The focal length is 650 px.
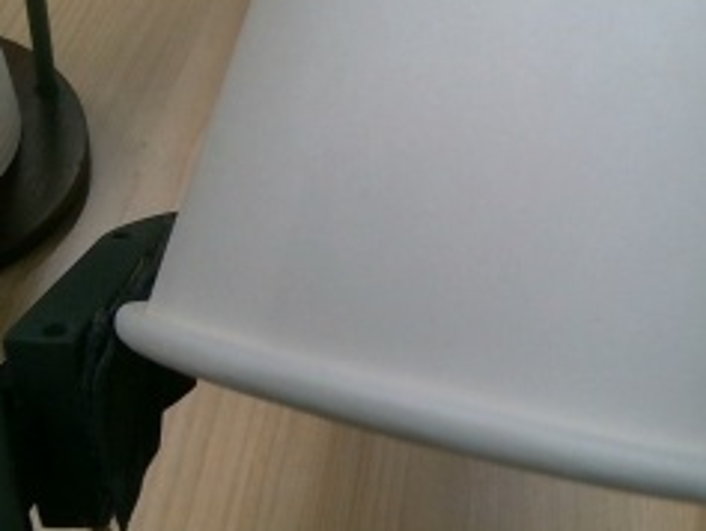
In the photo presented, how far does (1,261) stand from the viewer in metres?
0.208

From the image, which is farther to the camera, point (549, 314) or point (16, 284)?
point (16, 284)

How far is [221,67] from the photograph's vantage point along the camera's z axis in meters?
0.279

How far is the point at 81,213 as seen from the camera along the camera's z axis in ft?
0.754

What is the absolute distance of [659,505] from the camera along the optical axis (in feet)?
0.763

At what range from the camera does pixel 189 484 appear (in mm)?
196

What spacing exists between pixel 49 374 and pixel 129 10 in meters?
0.260

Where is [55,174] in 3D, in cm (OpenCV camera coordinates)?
(-10.4, -3.2, 22.3)

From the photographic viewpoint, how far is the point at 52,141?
0.228 metres

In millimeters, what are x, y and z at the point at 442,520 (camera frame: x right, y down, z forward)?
(29, 82, 210)

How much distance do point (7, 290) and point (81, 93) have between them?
89mm

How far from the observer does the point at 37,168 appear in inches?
8.74

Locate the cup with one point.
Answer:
(487,144)

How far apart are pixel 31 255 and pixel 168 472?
0.088 metres

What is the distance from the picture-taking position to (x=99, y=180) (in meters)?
0.238

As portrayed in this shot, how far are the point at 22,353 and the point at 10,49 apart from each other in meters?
0.224
